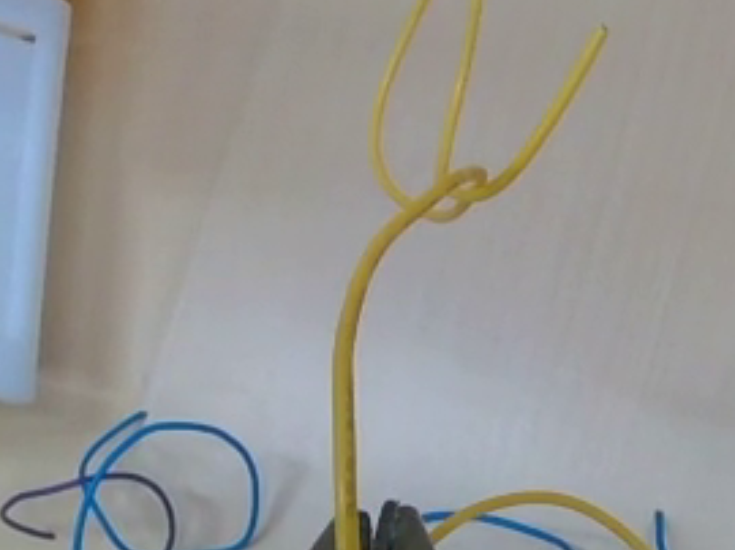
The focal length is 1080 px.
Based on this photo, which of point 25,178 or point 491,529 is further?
point 25,178

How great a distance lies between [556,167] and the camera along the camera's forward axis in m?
0.294

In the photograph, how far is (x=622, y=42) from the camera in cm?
29.8

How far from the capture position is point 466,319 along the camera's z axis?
29.0 cm

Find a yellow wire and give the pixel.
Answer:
(349, 347)

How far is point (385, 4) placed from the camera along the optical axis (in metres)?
0.324

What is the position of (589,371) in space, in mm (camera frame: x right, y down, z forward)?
(58, 25, 276)

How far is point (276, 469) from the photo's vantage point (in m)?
0.296

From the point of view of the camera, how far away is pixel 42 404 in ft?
1.064

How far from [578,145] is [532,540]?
0.349 ft

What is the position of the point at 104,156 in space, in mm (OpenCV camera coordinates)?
(-81, -36, 341)

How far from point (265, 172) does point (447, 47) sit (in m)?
0.064

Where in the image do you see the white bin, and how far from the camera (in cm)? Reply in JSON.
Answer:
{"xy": [9, 142], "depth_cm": 30.8}

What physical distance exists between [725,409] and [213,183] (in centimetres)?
16.1

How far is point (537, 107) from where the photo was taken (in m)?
0.300

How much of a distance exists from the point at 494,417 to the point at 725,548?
0.067 meters

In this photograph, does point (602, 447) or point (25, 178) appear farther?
point (25, 178)

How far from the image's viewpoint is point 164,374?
12.38 inches

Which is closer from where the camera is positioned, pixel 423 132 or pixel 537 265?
pixel 537 265
